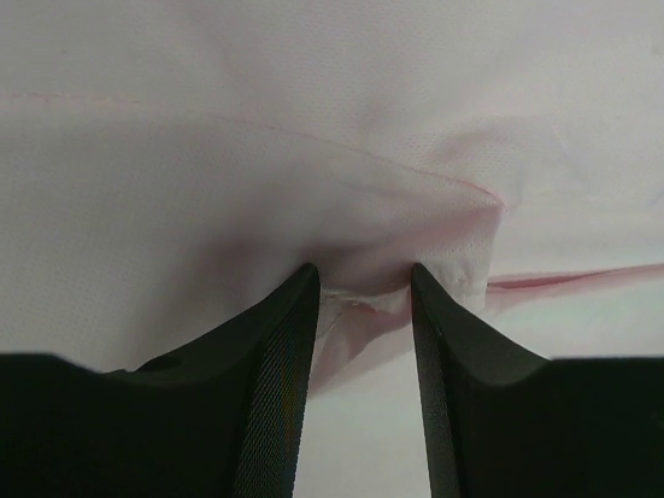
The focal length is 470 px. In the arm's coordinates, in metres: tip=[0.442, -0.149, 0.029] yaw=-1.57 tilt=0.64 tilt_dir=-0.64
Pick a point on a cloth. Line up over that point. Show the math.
Cloth: pixel (516, 105)
Spot straight below the gripper: (347, 257)
Gap right in the image ≈ 0.062 m
Gap up in the image ≈ 0.047 m
Image right, in the arm's axes = (cos(yaw), sin(yaw)) = (cos(-1.57), sin(-1.57)) = (0.001, -1.000)
Image up, in the arm's axes = (-sin(yaw), cos(yaw)) = (1.000, 0.001)
Move = gap right * image right + gap up * image up = 0.062 * (0.001, -1.000) + 0.047 * (1.000, 0.001) = (0.047, -0.062) m
Goal = tip + move = (0.442, -0.149) + (0.047, -0.062) = (0.489, -0.211) m
Length of the move = sqrt(0.047^2 + (-0.062)^2) = 0.078 m
Already lined up (within 0.02 m)? 0.078 >= 0.02, so no
